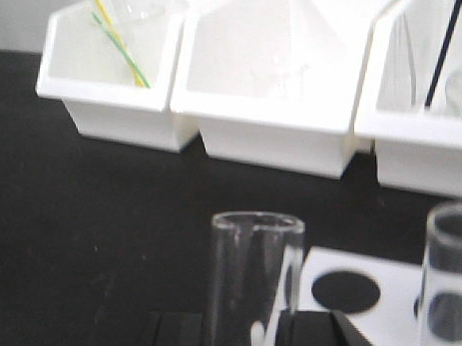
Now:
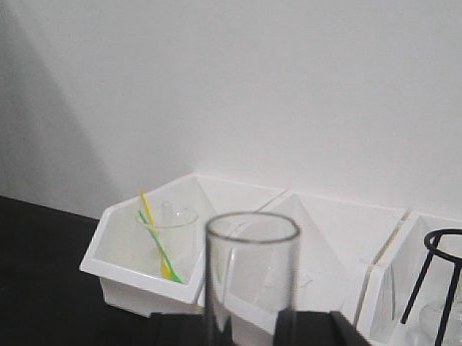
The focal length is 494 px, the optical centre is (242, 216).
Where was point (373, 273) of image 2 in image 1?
[379, 25]
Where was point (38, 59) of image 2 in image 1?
out of view
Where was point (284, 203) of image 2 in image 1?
out of view
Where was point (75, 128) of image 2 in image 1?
out of view
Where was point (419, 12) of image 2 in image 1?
out of view
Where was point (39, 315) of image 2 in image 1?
[11, 154]
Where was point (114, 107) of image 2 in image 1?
out of view
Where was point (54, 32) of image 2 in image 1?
out of view
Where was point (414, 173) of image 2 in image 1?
out of view
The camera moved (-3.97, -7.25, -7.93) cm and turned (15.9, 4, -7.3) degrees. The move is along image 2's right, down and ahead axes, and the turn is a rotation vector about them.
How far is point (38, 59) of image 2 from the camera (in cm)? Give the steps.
In image 1: out of view, so can't triangulate
Estimated depth ~ 81.7 cm
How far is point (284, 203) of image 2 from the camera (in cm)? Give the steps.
In image 1: out of view, so can't triangulate
Estimated depth ~ 66.9 cm
